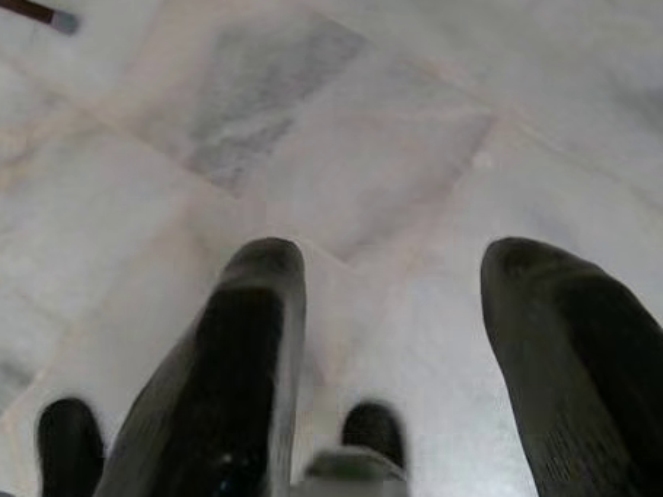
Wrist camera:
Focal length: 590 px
### camera to the point at (26, 386) distance pls
A rough figure will do.
0.69 meters

### Calculate the distance from the point at (418, 306) to the point at (18, 48). A rough figure will do.
0.64 meters

### Say which is nearer to the lens: the point at (418, 306) or the point at (18, 48).
the point at (418, 306)

### Now find how far the point at (26, 386) is from the point at (28, 280). A rough figure will do.
0.13 meters

### What's the camera depth reading for the point at (426, 470)? A rough figure will do.
0.63 meters

### the camera and the point at (558, 34) more than 0.3 meters apart?
yes

### Distance of the point at (480, 454) from the lens? A rough figure will do.
0.63 meters

### Tell me the distance from the viewpoint to the point at (28, 280). A rough figure will do.
0.71 meters

